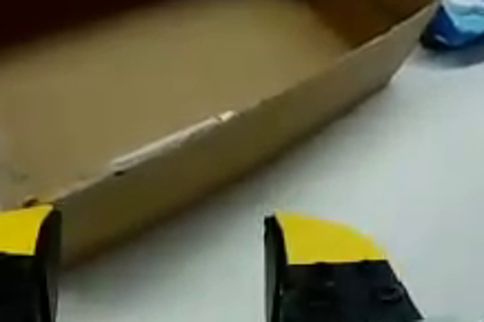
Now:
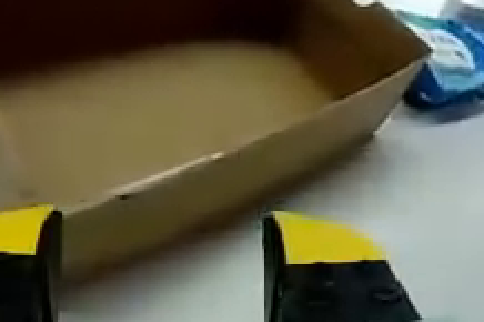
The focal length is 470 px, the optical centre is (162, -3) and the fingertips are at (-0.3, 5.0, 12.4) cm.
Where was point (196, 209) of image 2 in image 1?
[202, 177]
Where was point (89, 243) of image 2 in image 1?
[90, 222]
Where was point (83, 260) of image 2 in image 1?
[84, 240]
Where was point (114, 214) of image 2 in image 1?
[115, 190]
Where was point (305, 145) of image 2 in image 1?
[316, 101]
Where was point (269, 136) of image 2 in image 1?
[277, 95]
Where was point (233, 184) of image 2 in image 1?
[241, 148]
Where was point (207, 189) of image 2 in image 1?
[213, 155]
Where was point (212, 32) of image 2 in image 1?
out of view
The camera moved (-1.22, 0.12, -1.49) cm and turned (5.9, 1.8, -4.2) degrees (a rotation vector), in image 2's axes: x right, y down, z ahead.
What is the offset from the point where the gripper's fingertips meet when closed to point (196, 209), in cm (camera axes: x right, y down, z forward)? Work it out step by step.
Match in image 1: (202, 177)
Lens distortion: too large to triangulate
Depth: about 21.2 cm
Right of the camera: about 1.7 cm
Down from the camera: about 10.3 cm
From the fingertips = (right, down, depth) - fingertips = (1.7, 10.3, 21.2) - (-0.3, 5.0, 12.4) = (2.0, 5.3, 8.8) cm
Between the fingers? no
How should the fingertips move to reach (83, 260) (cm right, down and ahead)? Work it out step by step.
Match in image 1: (84, 240)
Lens distortion: noticeable, but triangulation still works here
Without the rotation = (84, 240) rotated by (-5.9, -1.8, 4.2) degrees = (43, 299)
Parallax in x = 43 - 83 = -40 px
Pixels from centre = 43 - 162 = -119 px
Depth = (focal length * move right - pixels from centre * move ahead) / parallax = (470 * (-1.22) - (-119) * (-1.49)) / (-40) = (-573.4 - 177.31) / (-40) = -750.71 / (-40) = 18.8 cm
Right of the camera: about -3.6 cm
Down from the camera: about 12.0 cm
From the fingertips = (right, down, depth) - fingertips = (-3.6, 12.0, 18.8) - (-0.3, 5.0, 12.4) = (-3.3, 7.0, 6.4) cm
Between the fingers? no
